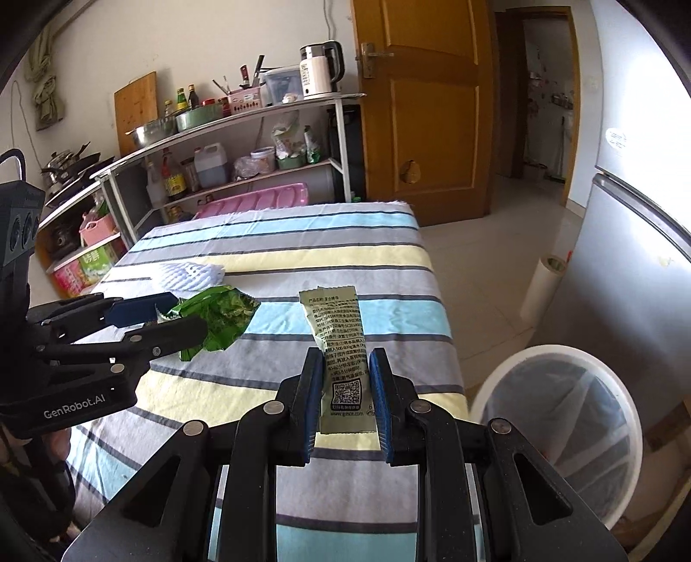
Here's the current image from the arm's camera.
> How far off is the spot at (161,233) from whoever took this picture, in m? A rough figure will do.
roughly 0.49 metres
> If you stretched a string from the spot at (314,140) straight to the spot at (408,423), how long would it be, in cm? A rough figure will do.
roughly 137 centimetres
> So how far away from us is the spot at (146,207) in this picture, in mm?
roughly 1035 millimetres
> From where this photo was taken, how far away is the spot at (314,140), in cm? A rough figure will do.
roughly 118 centimetres
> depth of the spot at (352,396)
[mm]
roughly 111 millimetres
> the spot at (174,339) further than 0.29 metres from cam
no
